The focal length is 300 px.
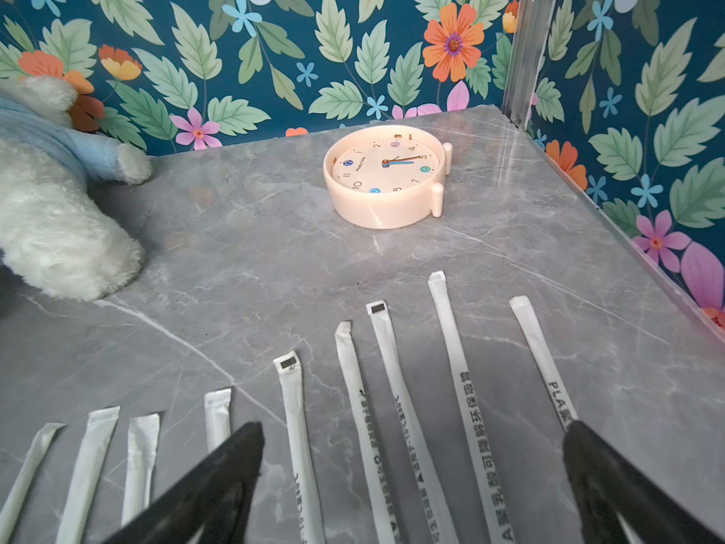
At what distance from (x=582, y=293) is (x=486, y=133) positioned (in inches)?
10.06

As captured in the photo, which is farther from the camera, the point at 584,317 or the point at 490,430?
the point at 584,317

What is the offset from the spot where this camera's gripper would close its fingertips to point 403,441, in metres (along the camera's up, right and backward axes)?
(-0.044, 0.011, -0.084)

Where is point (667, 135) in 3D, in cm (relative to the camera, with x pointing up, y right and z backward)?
(11.9, 28.3, -24.4)

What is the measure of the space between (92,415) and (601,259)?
15.49 inches

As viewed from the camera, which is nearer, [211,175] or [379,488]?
[379,488]

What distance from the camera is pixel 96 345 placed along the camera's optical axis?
26.0 centimetres

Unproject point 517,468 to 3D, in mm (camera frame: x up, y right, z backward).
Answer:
(-101, 86, -159)

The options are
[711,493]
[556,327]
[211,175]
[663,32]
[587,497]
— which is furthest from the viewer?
[211,175]

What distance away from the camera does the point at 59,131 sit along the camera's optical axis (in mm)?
337

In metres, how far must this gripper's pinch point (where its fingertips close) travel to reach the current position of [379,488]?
0.094

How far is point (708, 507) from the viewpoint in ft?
0.439

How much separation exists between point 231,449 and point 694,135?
381mm

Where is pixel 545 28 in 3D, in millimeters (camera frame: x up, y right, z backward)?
(288, 231, -351)

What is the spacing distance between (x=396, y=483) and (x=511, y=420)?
0.245 ft

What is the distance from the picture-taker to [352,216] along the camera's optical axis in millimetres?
291

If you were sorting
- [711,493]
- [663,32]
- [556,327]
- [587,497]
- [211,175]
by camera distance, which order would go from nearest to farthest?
[587,497]
[711,493]
[556,327]
[663,32]
[211,175]

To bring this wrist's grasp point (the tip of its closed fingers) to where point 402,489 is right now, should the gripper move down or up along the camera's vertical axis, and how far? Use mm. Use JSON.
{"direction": "down", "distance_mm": 61}

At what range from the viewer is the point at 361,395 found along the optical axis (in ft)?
0.654

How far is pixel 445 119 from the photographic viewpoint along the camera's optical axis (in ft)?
1.391

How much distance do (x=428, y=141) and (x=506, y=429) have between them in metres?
0.257

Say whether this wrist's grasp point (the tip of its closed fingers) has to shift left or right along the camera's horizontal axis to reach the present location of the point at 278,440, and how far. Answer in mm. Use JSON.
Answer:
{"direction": "left", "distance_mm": 63}

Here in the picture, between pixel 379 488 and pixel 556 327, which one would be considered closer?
pixel 379 488

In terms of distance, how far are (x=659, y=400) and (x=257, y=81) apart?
0.492 m

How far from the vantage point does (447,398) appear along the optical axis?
189mm

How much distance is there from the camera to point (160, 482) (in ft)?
0.630

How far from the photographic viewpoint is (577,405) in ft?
0.566
